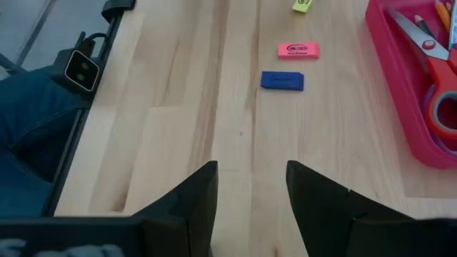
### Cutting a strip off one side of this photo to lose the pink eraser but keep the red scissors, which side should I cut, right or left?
Left

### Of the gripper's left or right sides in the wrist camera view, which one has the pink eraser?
Right

